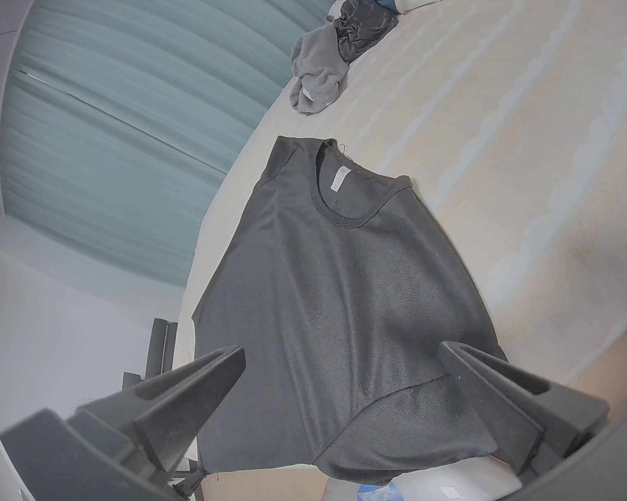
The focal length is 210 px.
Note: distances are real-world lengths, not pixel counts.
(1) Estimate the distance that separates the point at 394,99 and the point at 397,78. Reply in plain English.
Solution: That's roughly 49 mm.
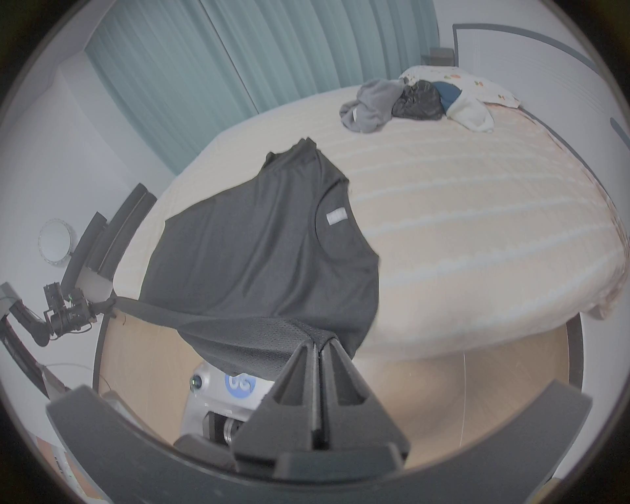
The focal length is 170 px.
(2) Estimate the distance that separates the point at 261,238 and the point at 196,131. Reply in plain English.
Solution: That's roughly 2167 mm.
